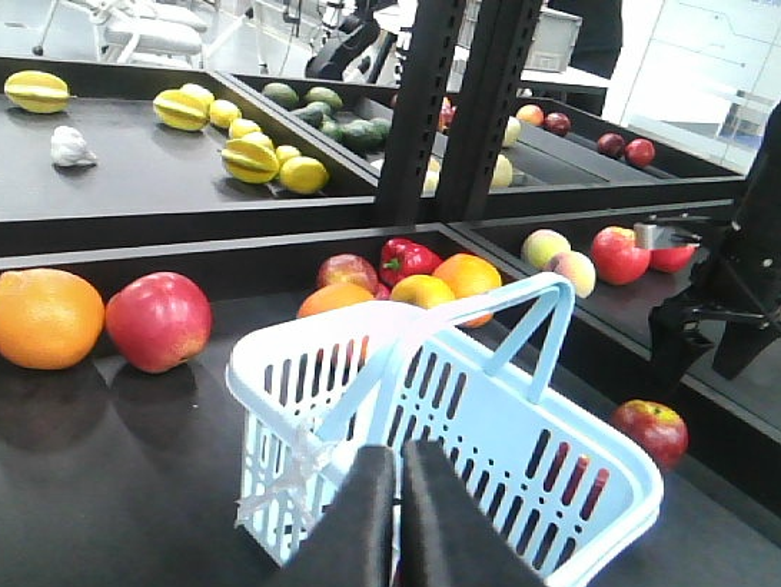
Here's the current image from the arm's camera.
The gripper's maximum opening is 20 centimetres. Is the red apple narrow enough to go between the fingers? (yes/no) Yes
With respect to the picture, does the red apple head down or up to reach the basket at (554, 480)? Down
Would a person carrying the red apple over to the basket at (554, 480) have to move it toward the right or the left side of the photo? Right
Seen from the wrist camera, is moving the red pepper toward the handle a move to the right or to the left? Right
On the screen, to get to the red pepper, which vertical direction does the basket at (554, 480) need to take? Up
Is the handle at a smaller or larger distance from the camera than the red pepper? Say closer or farther. Closer
Say whether the basket at (554, 480) appears up or down from the handle in the image. Down
